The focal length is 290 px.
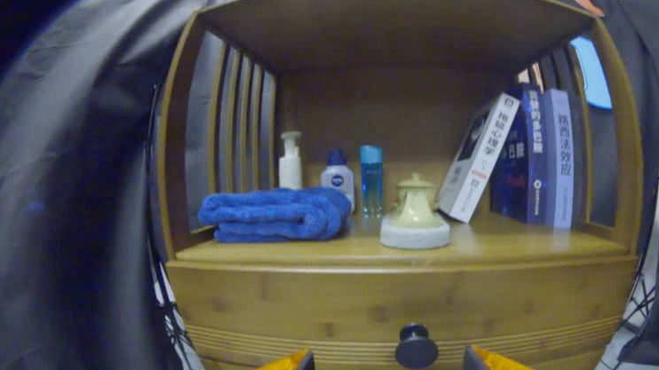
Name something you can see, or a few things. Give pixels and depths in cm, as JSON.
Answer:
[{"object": "wooden countertop", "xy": [525, 246], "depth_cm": 24.6}, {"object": "shut bamboo drawer", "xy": [400, 303], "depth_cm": 23.1}, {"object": "pale lidded ceramic pot", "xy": [416, 220], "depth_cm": 27.8}, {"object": "folded blue towel", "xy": [273, 214], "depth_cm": 32.0}]

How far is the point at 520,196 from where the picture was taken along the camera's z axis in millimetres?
396

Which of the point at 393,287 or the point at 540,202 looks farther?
the point at 540,202

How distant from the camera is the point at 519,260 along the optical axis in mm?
218

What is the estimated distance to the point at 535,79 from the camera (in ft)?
1.428

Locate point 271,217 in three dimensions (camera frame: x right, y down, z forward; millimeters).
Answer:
(-66, 40, 321)

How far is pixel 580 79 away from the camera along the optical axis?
0.296 meters

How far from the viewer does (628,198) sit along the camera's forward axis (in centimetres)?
20.1

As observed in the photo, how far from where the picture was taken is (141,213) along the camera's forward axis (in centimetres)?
64.1

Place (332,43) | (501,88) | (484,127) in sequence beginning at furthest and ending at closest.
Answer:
(501,88) → (332,43) → (484,127)

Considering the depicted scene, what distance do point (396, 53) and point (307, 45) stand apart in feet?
0.571

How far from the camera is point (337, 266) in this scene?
25.3 centimetres

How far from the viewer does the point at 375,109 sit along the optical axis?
605 mm

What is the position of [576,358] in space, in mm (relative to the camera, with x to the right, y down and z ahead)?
(282, 217, 183)

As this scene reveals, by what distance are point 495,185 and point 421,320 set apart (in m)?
0.398

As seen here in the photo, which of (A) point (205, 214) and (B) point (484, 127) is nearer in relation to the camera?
(A) point (205, 214)

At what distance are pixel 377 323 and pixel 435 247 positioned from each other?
10.4 centimetres

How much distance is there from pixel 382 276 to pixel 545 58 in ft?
1.740
